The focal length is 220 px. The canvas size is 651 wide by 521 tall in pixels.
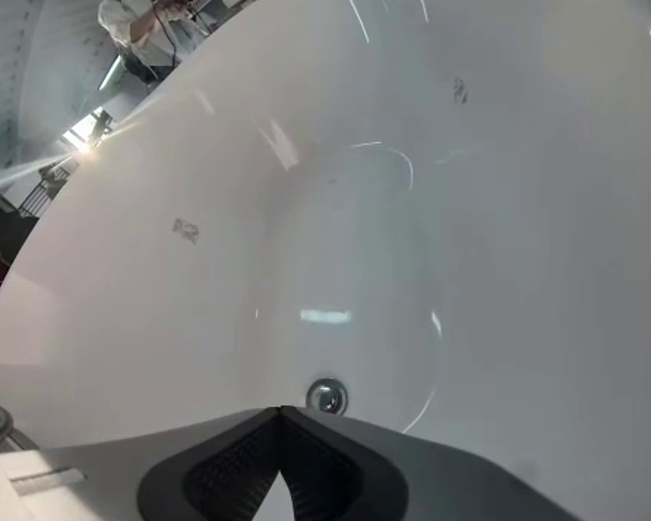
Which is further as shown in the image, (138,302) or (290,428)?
(138,302)

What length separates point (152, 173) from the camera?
1.204 feet

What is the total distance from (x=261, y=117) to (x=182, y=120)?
230 millimetres

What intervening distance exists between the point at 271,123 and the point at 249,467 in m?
0.76

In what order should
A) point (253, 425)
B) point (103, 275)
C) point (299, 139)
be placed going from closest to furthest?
point (253, 425)
point (103, 275)
point (299, 139)

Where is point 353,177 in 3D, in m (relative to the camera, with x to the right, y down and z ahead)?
(0.072, -0.207, 0.555)

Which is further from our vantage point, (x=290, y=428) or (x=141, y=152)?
(x=141, y=152)

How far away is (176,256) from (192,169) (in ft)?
0.75

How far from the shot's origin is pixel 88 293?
216mm

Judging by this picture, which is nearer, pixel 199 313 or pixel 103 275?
pixel 103 275

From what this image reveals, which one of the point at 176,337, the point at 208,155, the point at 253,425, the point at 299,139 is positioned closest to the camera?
the point at 253,425

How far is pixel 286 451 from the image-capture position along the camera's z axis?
7.7 centimetres

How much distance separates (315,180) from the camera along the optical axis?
0.61 metres

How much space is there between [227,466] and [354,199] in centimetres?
51.5

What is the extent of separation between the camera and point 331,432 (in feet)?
0.22

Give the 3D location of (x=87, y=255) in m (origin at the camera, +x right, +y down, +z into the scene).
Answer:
(-0.370, -0.027, 0.228)

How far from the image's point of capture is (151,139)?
0.38m

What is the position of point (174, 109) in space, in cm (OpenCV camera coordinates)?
(-35.9, -41.1, 44.1)

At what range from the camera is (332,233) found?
48.1 centimetres

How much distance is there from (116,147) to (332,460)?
57.5 centimetres

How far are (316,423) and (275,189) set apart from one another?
2.180 ft

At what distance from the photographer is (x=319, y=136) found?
645 millimetres

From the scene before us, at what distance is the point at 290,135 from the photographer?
2.105 ft
